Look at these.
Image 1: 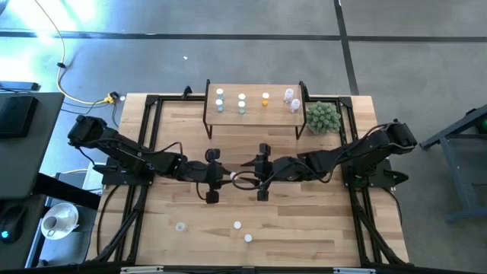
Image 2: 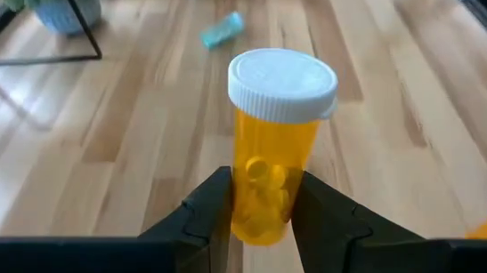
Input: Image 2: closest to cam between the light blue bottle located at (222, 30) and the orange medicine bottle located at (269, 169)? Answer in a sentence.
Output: Between the light blue bottle located at (222, 30) and the orange medicine bottle located at (269, 169), the lens is nearest to the orange medicine bottle.
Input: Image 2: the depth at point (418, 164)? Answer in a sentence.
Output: Seen from the camera, point (418, 164) lies at a depth of 0.267 m.
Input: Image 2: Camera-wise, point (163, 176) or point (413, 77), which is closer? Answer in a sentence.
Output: When point (163, 176) and point (413, 77) are compared by distance to the camera, the closer is point (163, 176).
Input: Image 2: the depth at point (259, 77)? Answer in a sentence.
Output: Along the camera's viewing axis, point (259, 77) is 0.073 m out.
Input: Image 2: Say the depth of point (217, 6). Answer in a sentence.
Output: Looking through the camera, point (217, 6) is about 0.468 m away.
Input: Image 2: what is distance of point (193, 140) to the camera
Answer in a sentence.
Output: Point (193, 140) appears at a camera distance of 0.303 m.
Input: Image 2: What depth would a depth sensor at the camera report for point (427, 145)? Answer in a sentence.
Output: The camera's distance to point (427, 145) comes out to 0.278 m.
